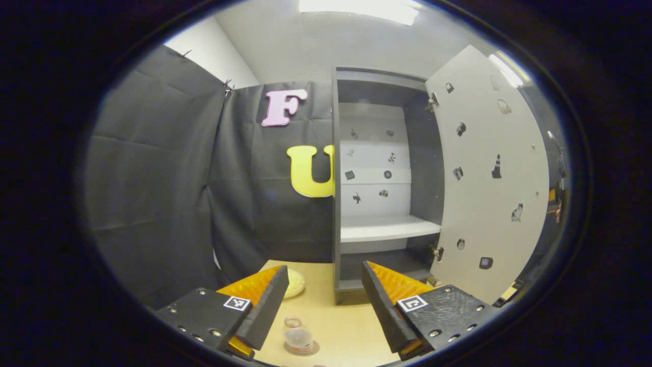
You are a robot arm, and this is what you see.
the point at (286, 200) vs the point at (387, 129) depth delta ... 5.1 inches
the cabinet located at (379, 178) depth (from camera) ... 31.4 inches
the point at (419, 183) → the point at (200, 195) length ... 48.0 inches
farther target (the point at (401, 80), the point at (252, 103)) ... the point at (252, 103)
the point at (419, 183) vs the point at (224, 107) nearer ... the point at (419, 183)
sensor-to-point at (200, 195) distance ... 31.0 inches
